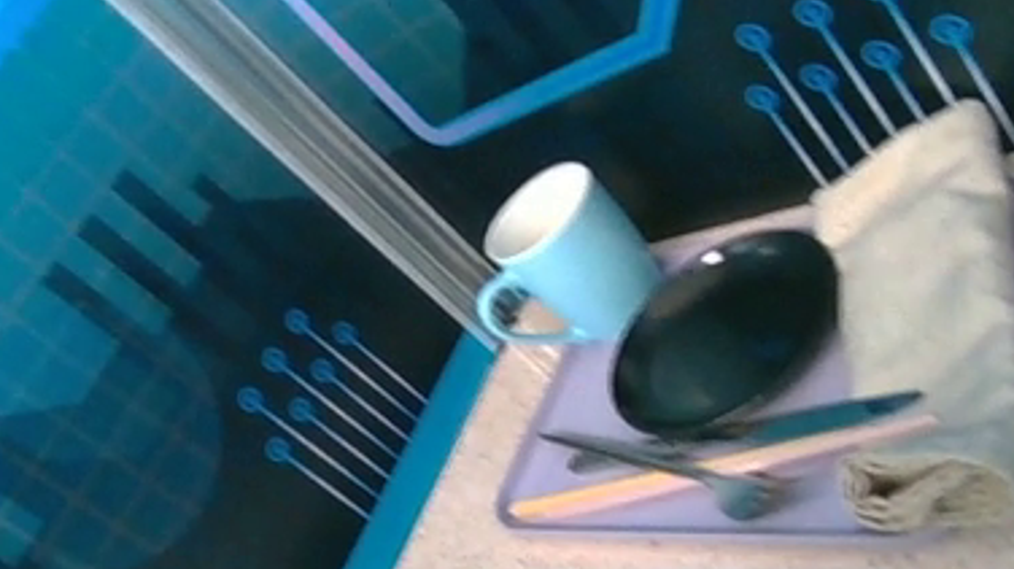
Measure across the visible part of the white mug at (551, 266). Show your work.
True size ≈ 11.6 cm
Endpoints: (502, 204), (609, 339)
Size in pixels = √((609 - 502)² + (339 - 204)²) = 172 px
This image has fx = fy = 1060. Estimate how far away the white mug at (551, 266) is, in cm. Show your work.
Depth = focal length × true size / size in pixels = 1060 × 11.6 / 172 = 71.5 cm
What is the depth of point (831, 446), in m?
0.514
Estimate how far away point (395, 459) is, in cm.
85.5
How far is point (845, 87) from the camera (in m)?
0.588
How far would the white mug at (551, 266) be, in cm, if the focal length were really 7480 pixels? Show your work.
Depth = focal length × true size / size in pixels = 7480 × 11.6 / 172 = 504.5 cm
